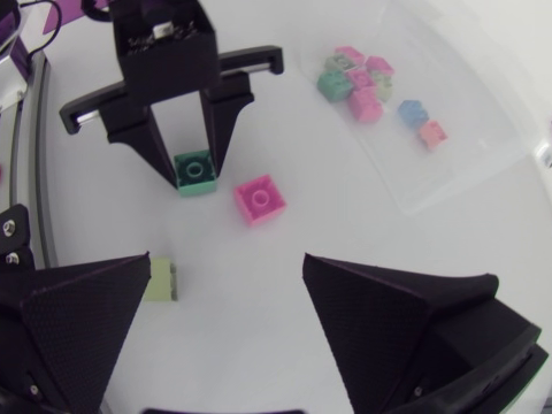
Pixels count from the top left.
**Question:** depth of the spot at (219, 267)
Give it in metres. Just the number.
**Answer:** 0.202

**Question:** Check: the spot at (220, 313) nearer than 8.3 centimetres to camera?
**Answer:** no

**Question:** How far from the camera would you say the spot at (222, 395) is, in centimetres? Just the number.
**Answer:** 16.5

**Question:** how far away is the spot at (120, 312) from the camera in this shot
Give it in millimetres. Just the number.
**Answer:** 70

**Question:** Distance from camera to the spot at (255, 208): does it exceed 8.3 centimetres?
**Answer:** yes

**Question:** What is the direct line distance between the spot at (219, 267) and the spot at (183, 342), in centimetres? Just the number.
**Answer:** 6.8

